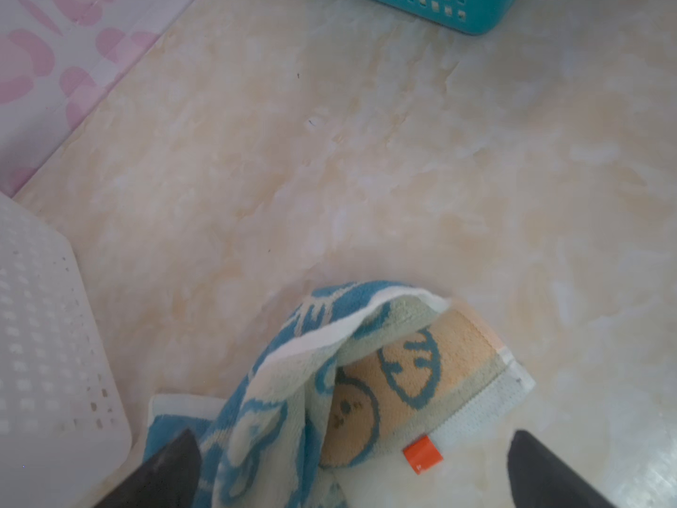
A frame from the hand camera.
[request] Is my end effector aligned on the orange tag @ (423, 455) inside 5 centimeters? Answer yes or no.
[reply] no
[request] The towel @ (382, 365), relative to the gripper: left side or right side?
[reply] right
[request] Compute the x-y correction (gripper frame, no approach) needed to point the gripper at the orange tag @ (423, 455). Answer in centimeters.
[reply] right: 3.9 centimeters and down: 6.6 centimeters
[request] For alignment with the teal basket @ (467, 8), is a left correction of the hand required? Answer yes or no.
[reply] no
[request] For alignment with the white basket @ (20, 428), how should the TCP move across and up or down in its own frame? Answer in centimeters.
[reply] left: 15.0 centimeters and down: 3.9 centimeters
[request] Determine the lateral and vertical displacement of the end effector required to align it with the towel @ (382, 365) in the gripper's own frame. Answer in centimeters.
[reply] right: 2.1 centimeters and down: 4.7 centimeters
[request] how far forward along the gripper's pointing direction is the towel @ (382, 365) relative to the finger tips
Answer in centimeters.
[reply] approximately 8.4 centimeters
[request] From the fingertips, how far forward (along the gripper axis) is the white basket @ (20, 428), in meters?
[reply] approximately 0.039 meters
